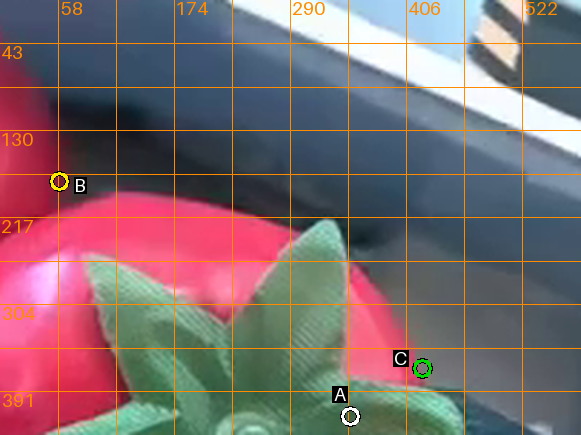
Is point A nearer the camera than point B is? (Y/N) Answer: Y
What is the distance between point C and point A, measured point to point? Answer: 0.135 m
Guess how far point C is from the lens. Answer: 0.232 m
